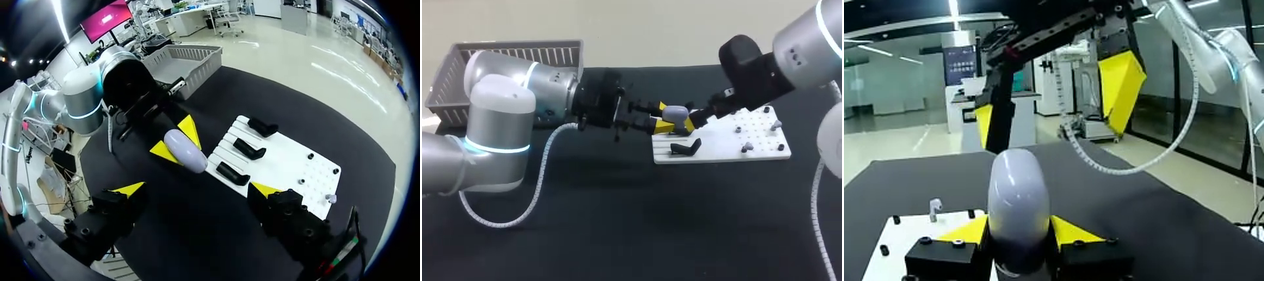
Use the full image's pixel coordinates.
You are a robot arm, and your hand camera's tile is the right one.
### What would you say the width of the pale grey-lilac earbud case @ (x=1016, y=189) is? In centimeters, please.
I'd say 2.5 centimeters.

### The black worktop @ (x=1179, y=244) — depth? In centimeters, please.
Around 24.4 centimeters.

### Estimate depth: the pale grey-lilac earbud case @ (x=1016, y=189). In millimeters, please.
Close to 92 millimeters.

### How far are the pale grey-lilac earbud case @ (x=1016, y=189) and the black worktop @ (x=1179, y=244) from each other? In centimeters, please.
Around 27.6 centimeters, point to point.

